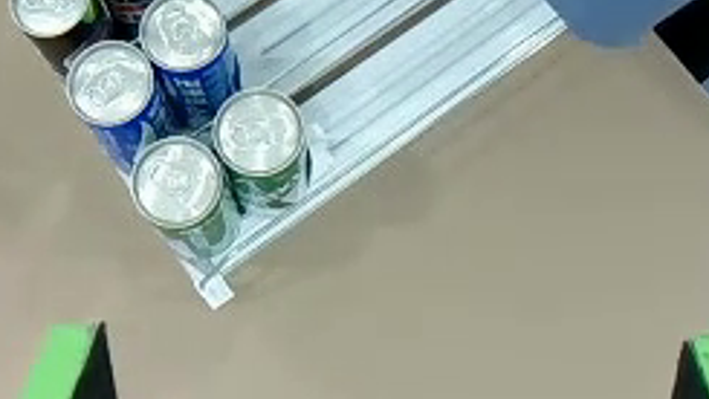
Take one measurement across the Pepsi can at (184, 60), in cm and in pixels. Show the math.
Real size ≈ 4.6 cm
Edge pixels: (159, 74), (228, 37)
Apparent size = √((228 − 159)² + (74 − 37)²) = 78 px
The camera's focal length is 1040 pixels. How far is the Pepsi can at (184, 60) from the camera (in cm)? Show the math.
Distance from the camera = focal length × real size ÷ apparent size = 1040 × 4.6 ÷ 78 = 61.3 cm
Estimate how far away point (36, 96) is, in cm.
73.4
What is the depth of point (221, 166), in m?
0.578
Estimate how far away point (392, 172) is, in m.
0.723
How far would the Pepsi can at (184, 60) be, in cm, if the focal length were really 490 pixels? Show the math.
Distance from the camera = focal length × real size ÷ apparent size = 490 × 4.6 ÷ 78 = 28.9 cm
